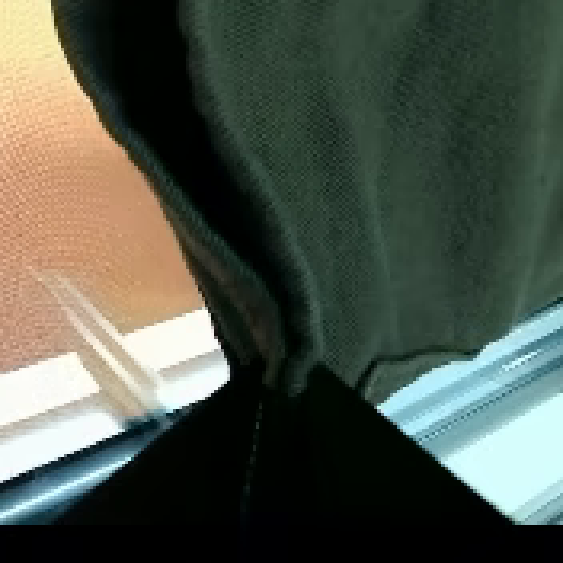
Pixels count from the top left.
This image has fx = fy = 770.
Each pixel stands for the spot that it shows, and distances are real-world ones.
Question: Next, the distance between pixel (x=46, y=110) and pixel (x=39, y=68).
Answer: 0.4 inches.

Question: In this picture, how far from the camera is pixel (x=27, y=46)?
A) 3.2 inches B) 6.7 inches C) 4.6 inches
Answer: B) 6.7 inches

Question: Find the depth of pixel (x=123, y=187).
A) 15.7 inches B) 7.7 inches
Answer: B) 7.7 inches

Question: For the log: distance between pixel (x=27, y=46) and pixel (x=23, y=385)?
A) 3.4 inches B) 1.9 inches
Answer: A) 3.4 inches

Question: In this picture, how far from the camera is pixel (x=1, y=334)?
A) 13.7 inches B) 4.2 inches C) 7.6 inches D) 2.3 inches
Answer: C) 7.6 inches

